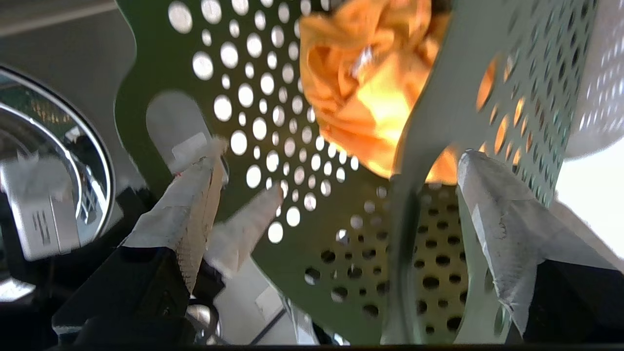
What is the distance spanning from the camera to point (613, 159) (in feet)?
1.130

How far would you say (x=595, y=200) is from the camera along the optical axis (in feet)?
1.242

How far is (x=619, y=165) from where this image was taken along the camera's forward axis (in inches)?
13.54

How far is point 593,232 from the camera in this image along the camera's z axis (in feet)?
1.307

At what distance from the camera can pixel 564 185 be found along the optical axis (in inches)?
15.52

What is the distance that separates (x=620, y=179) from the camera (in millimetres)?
351
